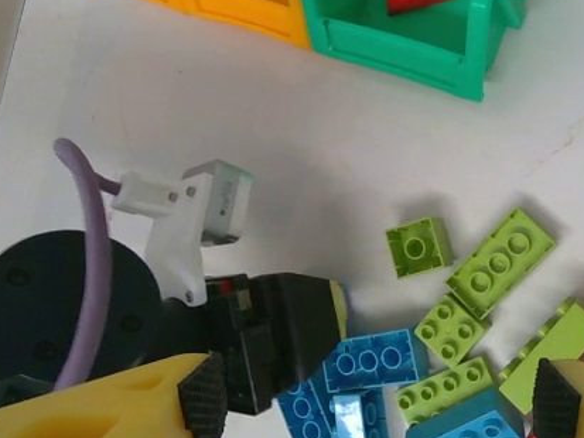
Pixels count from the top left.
Which side of the image, left or right, is farther from the lime green lego @ (x=564, y=338)?
left
Measuring horizontal pixel position from the image's left edge, is the lime brick @ (x=448, y=328) nearer to that edge than the lime green lego @ (x=564, y=338)?
yes
If arms enter from the left and right edges of the photo and the nearer arm always does the grasp, should the right arm take the lime brick @ (x=448, y=328)?
yes
